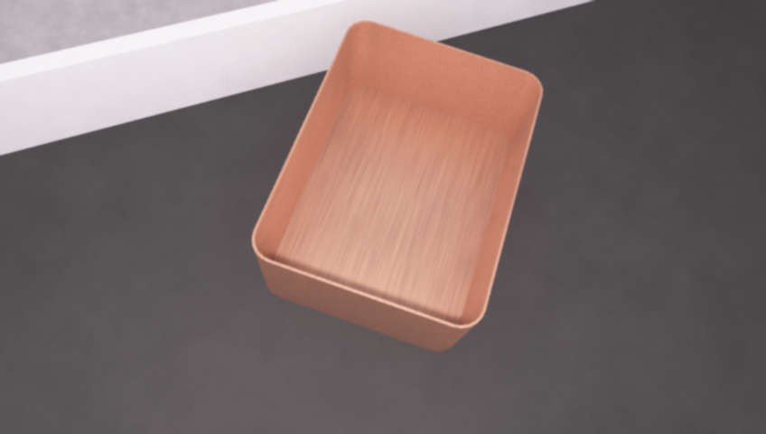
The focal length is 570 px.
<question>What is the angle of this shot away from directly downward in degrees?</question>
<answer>23</answer>
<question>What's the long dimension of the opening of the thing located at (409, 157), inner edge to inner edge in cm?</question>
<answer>28.6</answer>
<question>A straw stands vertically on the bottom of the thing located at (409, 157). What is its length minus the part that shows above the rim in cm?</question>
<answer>11.6</answer>
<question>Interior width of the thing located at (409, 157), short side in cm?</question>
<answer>21.4</answer>
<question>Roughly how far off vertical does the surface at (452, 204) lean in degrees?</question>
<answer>90</answer>
